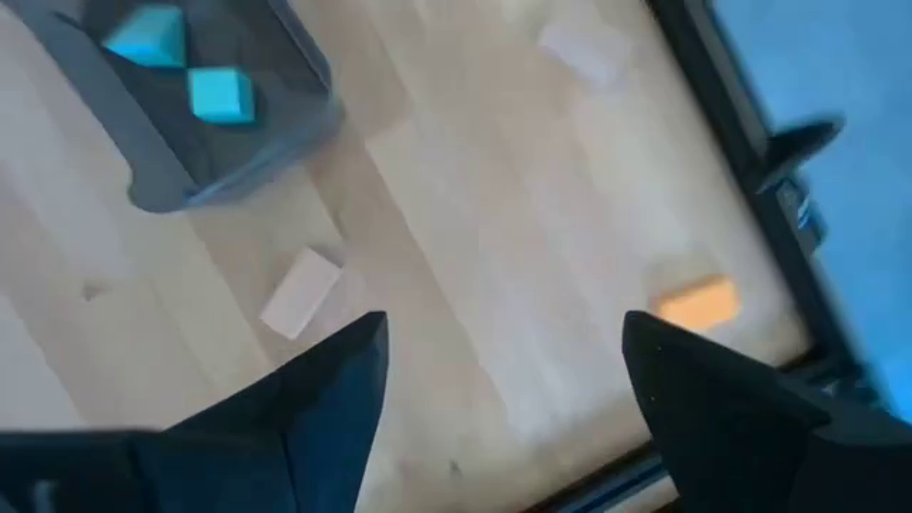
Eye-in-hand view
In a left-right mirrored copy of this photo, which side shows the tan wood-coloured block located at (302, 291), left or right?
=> right
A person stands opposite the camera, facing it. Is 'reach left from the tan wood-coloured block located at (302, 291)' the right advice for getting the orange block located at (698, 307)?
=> yes
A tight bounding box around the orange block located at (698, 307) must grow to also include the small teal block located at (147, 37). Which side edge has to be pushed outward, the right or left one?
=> left
